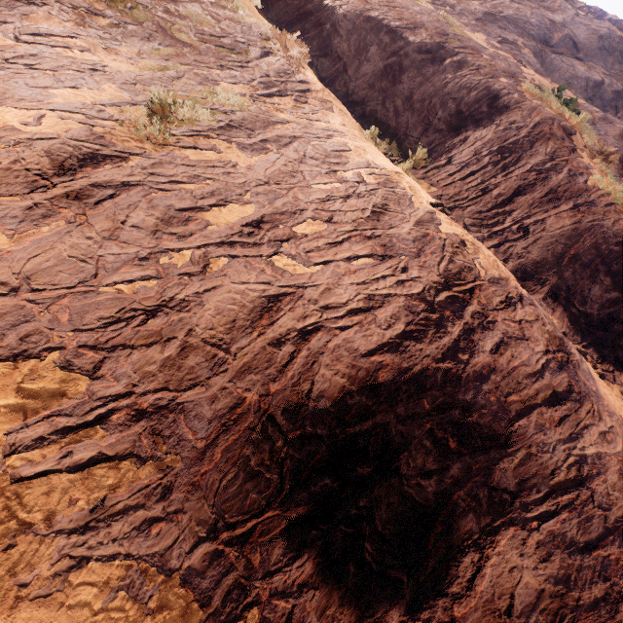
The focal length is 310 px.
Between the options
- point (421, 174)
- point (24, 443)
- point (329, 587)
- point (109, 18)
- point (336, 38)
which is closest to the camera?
point (24, 443)

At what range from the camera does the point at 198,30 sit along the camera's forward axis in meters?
7.19

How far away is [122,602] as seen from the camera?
8.02 feet

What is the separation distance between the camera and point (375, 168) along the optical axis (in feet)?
19.6

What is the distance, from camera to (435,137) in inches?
384

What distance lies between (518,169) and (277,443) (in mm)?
9201

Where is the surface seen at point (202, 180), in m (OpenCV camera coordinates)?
(-1.59, -1.92, 4.56)

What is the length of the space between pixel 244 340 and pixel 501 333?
3304 millimetres

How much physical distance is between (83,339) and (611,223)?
10.3 metres

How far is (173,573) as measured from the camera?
2.65m

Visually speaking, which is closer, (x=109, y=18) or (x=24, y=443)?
(x=24, y=443)

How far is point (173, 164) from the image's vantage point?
4.55 metres

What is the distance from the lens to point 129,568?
2547mm

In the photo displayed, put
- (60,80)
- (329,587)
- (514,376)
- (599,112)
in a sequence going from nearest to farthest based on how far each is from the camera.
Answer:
(329,587)
(514,376)
(60,80)
(599,112)

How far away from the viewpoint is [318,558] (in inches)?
125

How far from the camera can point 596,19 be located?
21281mm

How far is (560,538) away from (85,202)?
259 inches

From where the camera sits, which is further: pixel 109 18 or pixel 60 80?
pixel 109 18

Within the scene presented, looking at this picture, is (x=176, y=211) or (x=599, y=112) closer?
(x=176, y=211)

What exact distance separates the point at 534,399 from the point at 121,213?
5581mm

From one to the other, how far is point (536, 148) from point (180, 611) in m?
11.5

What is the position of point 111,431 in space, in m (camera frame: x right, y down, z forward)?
(-1.81, 1.09, 2.82)

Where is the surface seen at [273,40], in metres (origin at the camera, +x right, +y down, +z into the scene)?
(-0.97, -6.86, 7.89)
